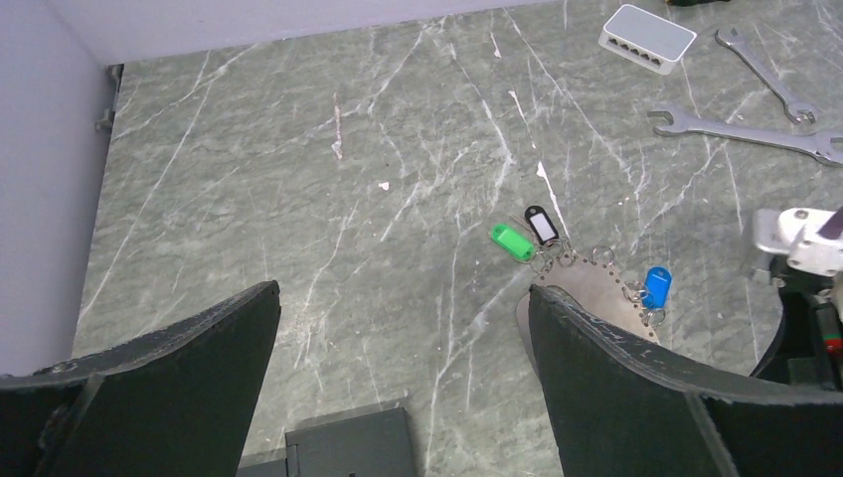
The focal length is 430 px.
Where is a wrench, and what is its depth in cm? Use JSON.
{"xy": [800, 109], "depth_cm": 51.2}
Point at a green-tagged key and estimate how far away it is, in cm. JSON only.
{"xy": [516, 243], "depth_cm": 44.0}
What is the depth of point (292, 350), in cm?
40.4
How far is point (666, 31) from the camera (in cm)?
55.3
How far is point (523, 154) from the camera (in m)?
0.496
